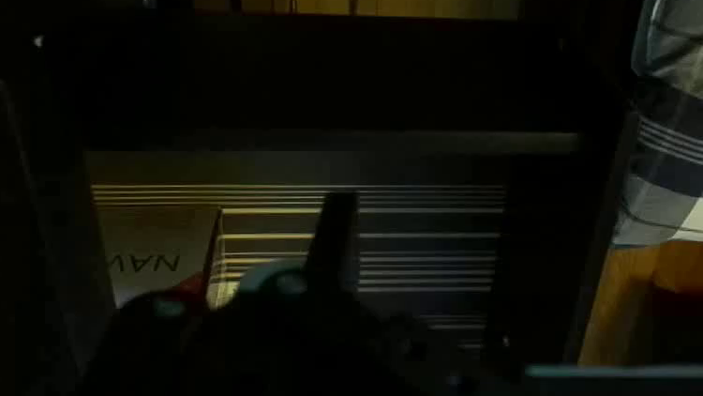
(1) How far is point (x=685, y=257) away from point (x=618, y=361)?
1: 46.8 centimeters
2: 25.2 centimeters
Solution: 1
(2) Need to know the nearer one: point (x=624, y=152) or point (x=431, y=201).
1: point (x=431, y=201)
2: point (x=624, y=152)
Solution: 2
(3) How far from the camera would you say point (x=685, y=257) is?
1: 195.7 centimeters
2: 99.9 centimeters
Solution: 1
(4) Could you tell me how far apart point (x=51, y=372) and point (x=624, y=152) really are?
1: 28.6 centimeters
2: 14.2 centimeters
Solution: 1
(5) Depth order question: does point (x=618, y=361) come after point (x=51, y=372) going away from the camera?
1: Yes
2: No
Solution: 1
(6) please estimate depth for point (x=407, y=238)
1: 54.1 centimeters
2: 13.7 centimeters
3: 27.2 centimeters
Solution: 1
